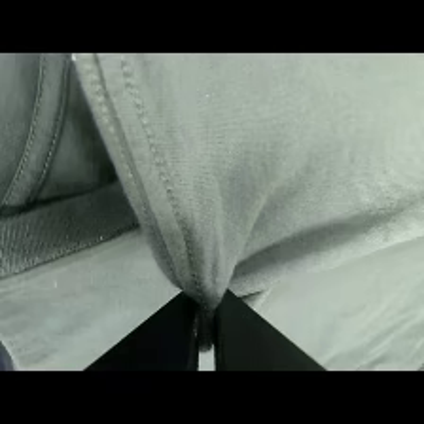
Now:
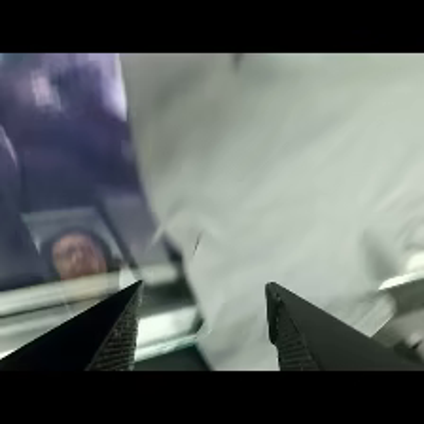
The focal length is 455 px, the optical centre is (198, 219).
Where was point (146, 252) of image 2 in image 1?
out of view
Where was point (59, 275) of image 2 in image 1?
out of view
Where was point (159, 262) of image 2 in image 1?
out of view
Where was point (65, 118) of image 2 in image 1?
out of view
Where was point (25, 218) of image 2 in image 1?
out of view
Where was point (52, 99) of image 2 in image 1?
out of view
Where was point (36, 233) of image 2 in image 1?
out of view
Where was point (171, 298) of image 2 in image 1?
out of view
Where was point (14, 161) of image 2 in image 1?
out of view
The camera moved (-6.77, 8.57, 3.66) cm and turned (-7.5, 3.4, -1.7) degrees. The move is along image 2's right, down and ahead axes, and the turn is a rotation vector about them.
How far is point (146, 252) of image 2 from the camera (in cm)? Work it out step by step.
Same point in image 1: out of view, so can't triangulate
Depth by eye ≈ 27.8 cm
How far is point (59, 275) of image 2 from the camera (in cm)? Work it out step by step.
Same point in image 1: out of view, so can't triangulate
Depth by eye ≈ 25.8 cm
